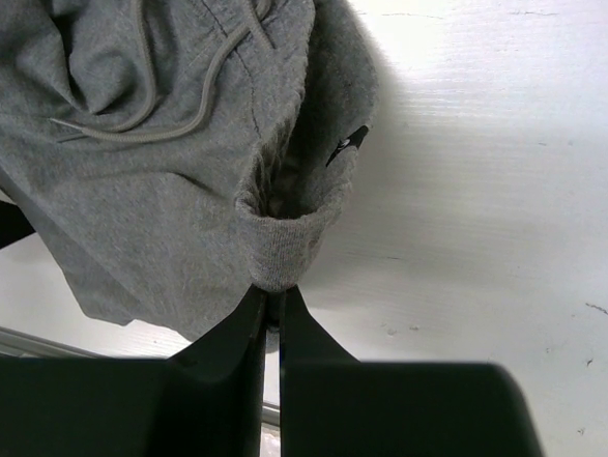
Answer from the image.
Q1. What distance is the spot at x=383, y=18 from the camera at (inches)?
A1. Approx. 7.8 inches

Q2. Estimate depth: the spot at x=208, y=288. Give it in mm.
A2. Approx. 267 millimeters

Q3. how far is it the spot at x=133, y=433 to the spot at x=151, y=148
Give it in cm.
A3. Approx. 24.9 centimeters

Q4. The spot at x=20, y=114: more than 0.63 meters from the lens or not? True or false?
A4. False

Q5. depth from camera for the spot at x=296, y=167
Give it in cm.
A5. Approx. 20.8 centimeters

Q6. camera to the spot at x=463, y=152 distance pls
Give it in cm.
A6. Approx. 21.1 centimeters

